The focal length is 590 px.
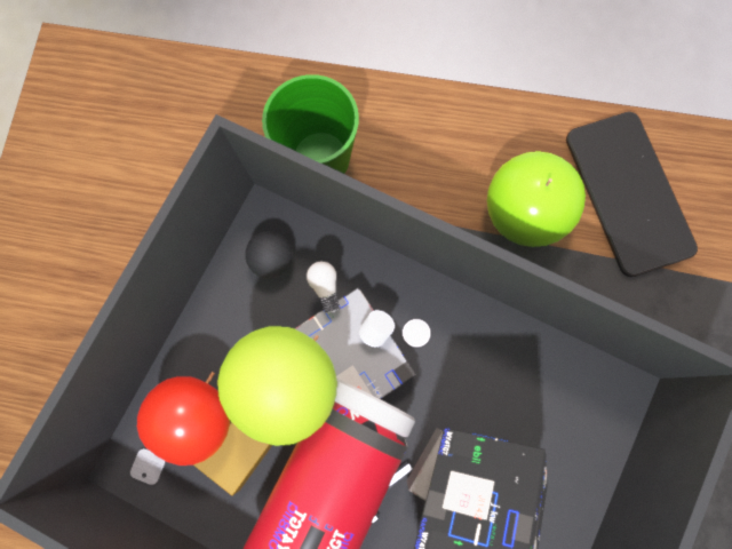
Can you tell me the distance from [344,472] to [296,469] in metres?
0.035

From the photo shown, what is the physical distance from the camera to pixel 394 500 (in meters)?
0.475

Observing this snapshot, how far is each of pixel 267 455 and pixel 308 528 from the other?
0.118m

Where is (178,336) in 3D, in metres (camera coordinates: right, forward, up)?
(-0.161, 0.506, -0.054)

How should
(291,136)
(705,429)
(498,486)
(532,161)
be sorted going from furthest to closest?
(291,136)
(532,161)
(705,429)
(498,486)

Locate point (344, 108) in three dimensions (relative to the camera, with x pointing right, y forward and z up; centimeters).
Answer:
(-1.7, 48.3, 13.6)

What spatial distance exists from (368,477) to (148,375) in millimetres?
224

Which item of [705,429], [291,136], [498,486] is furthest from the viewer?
[291,136]

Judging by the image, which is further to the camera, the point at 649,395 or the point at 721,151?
the point at 721,151

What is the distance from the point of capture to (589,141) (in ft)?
1.726

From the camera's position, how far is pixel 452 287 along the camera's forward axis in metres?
0.509

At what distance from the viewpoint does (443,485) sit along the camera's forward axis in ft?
1.143

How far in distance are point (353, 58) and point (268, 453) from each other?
1283mm

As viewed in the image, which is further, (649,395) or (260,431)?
(649,395)

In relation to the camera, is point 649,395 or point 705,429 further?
point 649,395

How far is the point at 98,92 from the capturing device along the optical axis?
0.558 m

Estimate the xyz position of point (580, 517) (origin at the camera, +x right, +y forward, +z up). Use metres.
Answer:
(0.171, 0.469, -0.194)

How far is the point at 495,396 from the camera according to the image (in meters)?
0.490

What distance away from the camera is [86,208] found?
53.5 centimetres

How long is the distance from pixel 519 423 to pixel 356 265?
0.624ft

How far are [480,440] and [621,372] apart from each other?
196mm

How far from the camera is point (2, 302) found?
1.706 ft

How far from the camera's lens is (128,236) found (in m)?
0.529
